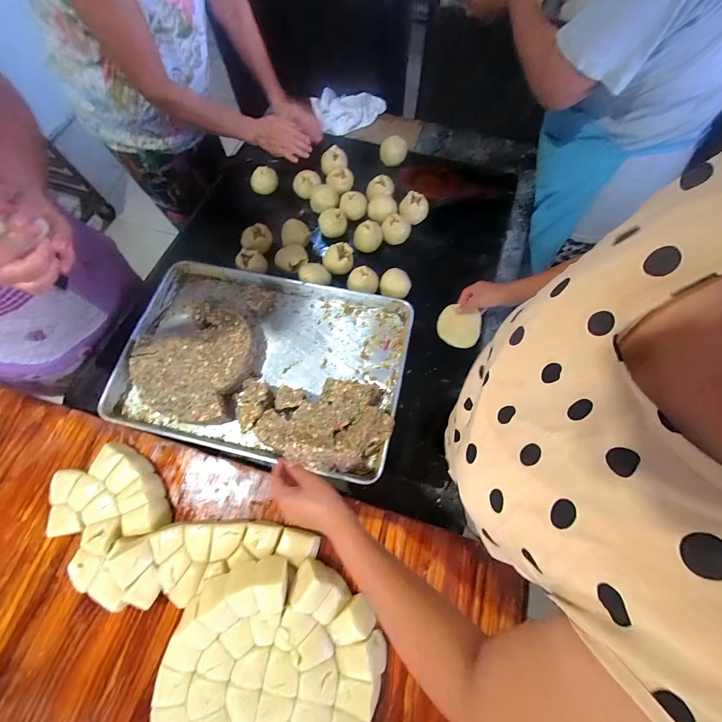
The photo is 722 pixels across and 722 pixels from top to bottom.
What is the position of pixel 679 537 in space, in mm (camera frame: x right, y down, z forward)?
(156, 87, 151)

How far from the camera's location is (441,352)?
0.715 metres

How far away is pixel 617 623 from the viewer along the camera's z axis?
0.526 ft

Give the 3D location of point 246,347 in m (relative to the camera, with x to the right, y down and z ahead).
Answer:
(-0.247, -0.029, 0.667)

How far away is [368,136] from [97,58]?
0.685 meters

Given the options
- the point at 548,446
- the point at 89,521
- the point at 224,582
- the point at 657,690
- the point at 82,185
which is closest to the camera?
the point at 657,690

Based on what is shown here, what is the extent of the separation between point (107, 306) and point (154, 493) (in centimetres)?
49.5

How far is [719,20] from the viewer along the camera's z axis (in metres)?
0.461

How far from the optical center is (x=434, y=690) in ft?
0.867

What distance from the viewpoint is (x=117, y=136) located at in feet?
2.754

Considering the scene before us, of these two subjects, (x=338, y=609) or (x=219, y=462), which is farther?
(x=219, y=462)

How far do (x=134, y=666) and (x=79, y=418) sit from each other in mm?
457

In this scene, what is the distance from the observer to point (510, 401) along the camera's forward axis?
11.67 inches

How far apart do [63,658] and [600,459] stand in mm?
829

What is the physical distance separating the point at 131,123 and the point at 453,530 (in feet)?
4.105

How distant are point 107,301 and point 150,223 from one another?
1333mm

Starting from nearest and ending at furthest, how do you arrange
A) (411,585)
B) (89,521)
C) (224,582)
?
(411,585)
(224,582)
(89,521)

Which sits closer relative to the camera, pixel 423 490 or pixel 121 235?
pixel 423 490

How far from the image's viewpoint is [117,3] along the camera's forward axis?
55.9 centimetres

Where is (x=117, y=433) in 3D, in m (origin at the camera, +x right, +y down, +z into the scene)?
(-0.489, 0.145, 0.620)

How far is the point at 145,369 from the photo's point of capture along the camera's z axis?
64.9 cm

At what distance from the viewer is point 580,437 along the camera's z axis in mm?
218

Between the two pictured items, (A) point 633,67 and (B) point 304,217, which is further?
(B) point 304,217
